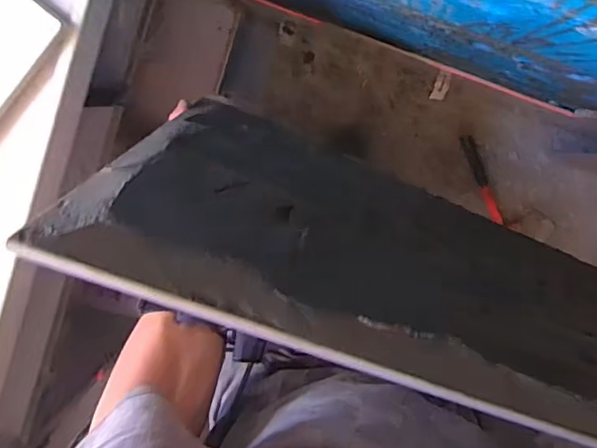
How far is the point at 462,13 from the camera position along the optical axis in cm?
48.8

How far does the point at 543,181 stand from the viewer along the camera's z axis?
52.65 inches

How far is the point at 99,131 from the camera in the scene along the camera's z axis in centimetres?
77.8

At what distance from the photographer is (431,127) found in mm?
1353

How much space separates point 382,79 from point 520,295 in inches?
38.80

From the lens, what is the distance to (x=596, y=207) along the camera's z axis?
4.351ft

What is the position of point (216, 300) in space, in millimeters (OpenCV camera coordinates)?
(-43, 40, 308)

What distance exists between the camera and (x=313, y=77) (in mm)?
1386

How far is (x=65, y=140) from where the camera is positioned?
58.9cm

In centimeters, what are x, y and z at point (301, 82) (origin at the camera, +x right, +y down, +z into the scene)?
(1.3, -40.3, 139.5)

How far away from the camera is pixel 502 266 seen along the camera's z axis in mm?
516

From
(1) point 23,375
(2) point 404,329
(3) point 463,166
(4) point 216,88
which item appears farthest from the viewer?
(3) point 463,166

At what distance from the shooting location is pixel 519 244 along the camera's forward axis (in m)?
0.60

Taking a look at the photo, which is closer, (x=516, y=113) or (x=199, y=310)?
(x=199, y=310)

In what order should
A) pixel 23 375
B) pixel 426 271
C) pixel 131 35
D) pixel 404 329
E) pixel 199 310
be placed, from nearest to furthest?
pixel 199 310 < pixel 404 329 < pixel 426 271 < pixel 131 35 < pixel 23 375

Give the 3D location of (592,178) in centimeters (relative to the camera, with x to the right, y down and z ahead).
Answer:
(84.0, -12.5, 130.0)

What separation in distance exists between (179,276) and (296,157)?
0.28 metres

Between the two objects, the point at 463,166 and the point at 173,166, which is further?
the point at 463,166

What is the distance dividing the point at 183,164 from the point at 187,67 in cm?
84.3

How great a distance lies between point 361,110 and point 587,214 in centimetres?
72.6

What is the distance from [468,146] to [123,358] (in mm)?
1109

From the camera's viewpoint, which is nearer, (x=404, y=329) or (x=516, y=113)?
(x=404, y=329)

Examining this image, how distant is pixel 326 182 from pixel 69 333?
0.58 m
